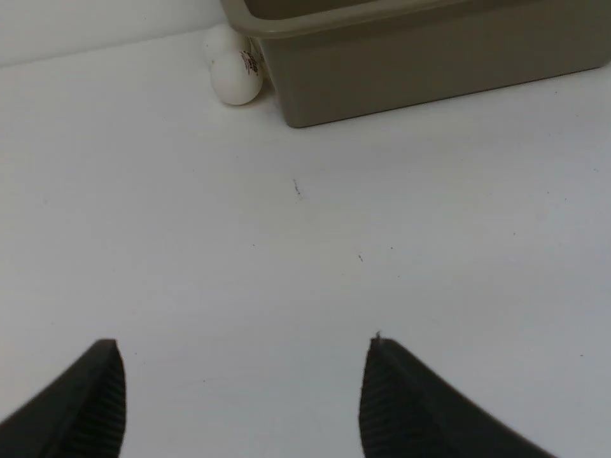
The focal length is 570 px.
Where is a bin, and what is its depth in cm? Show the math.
Position in the image: (425, 70)
Edges: (209, 64), (606, 64)
Size in pixels = 606 − 209 = 397 px
Real size ≈ 28.6 cm
Depth = focal length × real size / size in pixels = 570 × 28.6 / 397 = 41.1 cm
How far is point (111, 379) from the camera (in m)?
0.105
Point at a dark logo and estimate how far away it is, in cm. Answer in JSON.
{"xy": [251, 63], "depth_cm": 44.1}
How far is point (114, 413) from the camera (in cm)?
10.8
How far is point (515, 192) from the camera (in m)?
0.345
